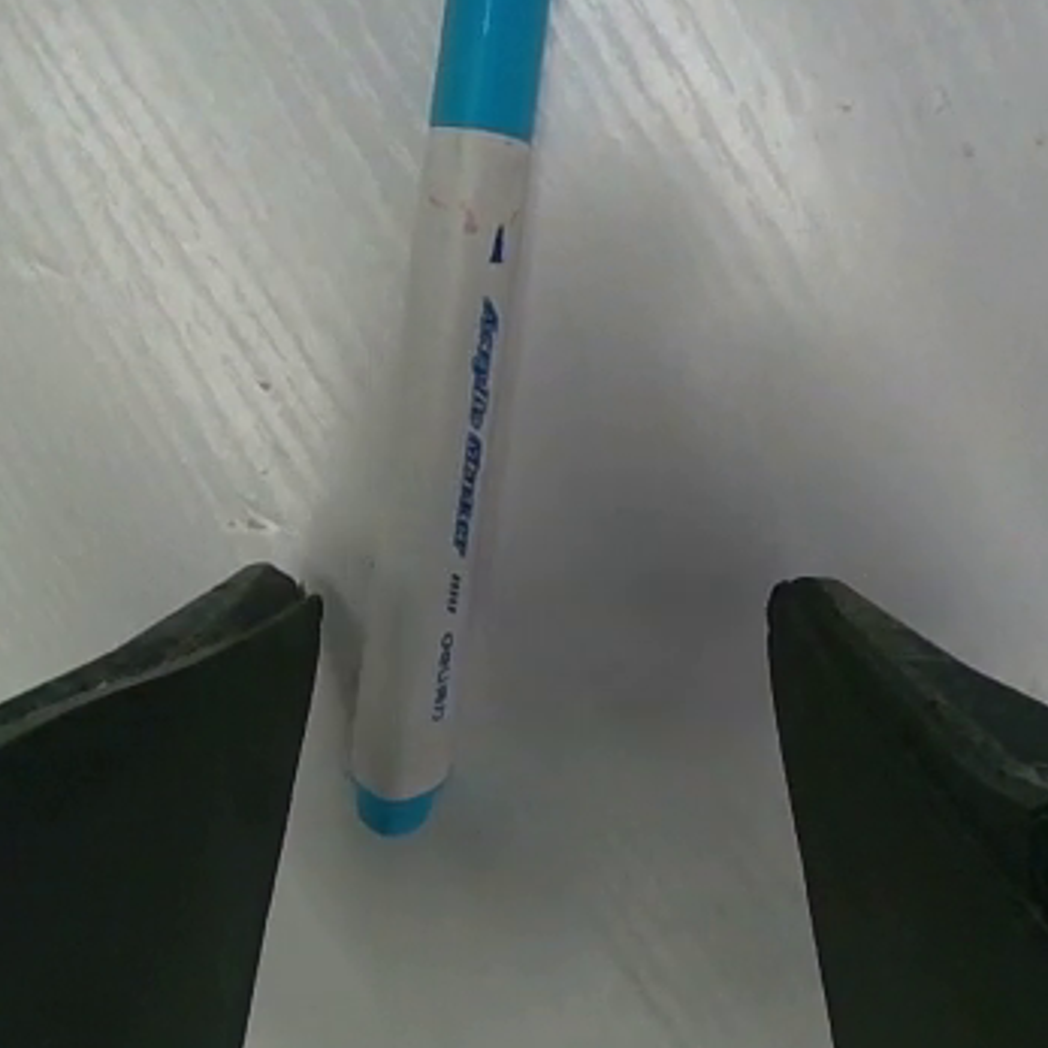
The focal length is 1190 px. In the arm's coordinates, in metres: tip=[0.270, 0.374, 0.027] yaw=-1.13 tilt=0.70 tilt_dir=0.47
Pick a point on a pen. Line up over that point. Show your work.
Pen: at (448, 391)
Spot straight below the gripper: (540, 574)
Gap right in the picture ≈ -0.011 m
Gap up in the picture ≈ 0.025 m
Picture right, in the arm's axes = (cos(yaw), sin(yaw)) = (cos(-1.13), sin(-1.13)) = (0.427, -0.904)
Picture up, in the arm's axes = (-sin(yaw), cos(yaw)) = (0.904, 0.427)
Move = gap right · picture right + gap up · picture up = -0.011 · (0.427, -0.904) + 0.025 · (0.904, 0.427) = (0.018, 0.021) m
Goal = tip + move = (0.270, 0.374) + (0.018, 0.021) = (0.288, 0.395) m
Length of the move = √(0.018² + 0.021²) = 0.028 m
Lined up before the move (within 0.02 m)? 0.028 ≥ 0.02, so no
